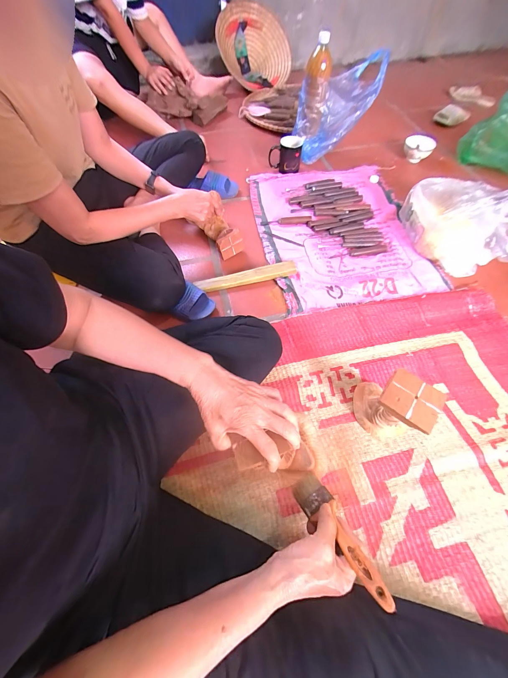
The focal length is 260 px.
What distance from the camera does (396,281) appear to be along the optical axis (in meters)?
0.69

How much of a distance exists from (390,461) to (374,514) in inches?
3.85

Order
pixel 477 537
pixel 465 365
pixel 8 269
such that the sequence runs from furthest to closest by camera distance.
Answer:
pixel 465 365, pixel 477 537, pixel 8 269

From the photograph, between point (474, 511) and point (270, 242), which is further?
point (270, 242)

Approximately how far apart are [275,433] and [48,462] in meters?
0.23

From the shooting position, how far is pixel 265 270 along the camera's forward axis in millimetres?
705

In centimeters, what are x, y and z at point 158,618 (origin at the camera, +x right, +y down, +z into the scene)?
(-10.1, 29.3, 27.4)

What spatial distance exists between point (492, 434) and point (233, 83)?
5.199ft

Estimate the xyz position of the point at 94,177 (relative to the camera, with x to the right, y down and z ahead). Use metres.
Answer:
(-0.442, -0.448, 0.723)

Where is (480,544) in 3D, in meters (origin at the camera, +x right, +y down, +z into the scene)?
(0.378, 0.342, 0.435)

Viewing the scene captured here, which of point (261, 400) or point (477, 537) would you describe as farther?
point (477, 537)

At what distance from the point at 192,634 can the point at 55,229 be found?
28.22 inches

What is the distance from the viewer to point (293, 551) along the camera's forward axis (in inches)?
12.18

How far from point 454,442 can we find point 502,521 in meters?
0.13

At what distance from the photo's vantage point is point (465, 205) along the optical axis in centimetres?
64.2

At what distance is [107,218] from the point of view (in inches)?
23.28

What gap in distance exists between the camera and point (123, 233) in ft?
2.03

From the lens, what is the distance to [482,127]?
84.1 cm

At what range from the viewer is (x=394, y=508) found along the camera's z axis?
18.23 inches

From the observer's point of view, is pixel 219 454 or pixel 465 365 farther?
pixel 465 365

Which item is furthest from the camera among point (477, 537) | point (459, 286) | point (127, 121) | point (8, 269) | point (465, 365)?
point (127, 121)

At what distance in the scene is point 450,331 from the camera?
62.1 centimetres

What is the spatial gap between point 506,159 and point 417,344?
78.8 centimetres
